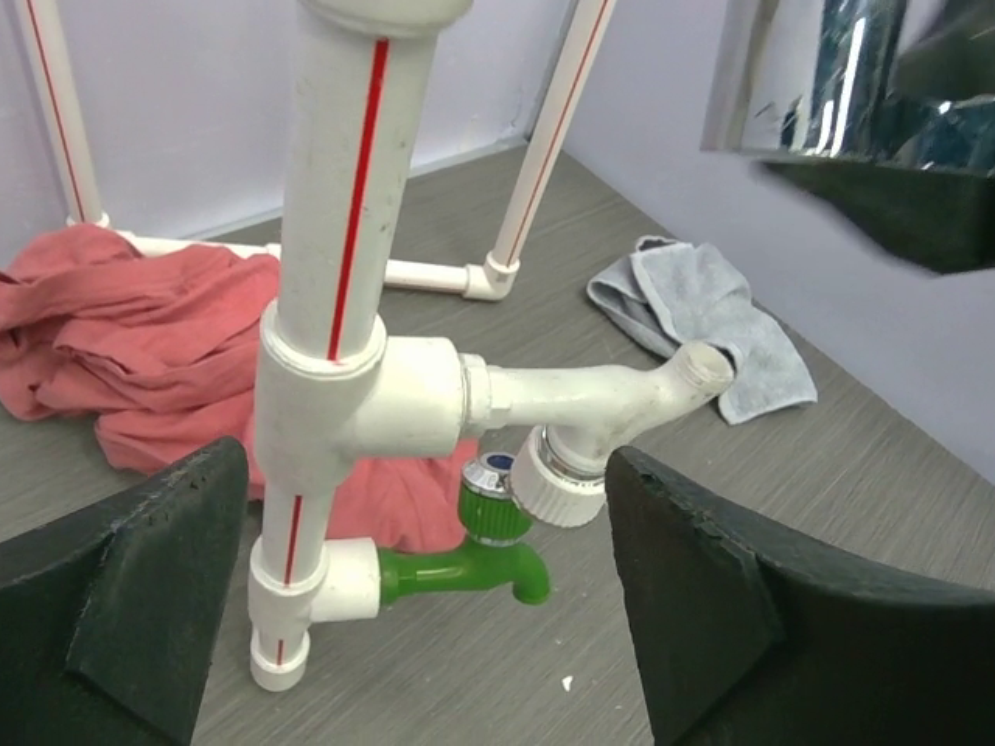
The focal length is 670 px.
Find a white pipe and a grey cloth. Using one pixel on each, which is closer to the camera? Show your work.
White pipe: at (532, 182), depth ~ 55.9 cm
Grey cloth: at (669, 294), depth ~ 68.6 cm
Depths: 55.9 < 68.6
Closer: white pipe
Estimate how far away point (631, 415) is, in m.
0.22
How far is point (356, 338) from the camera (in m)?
0.18
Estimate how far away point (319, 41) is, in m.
0.12
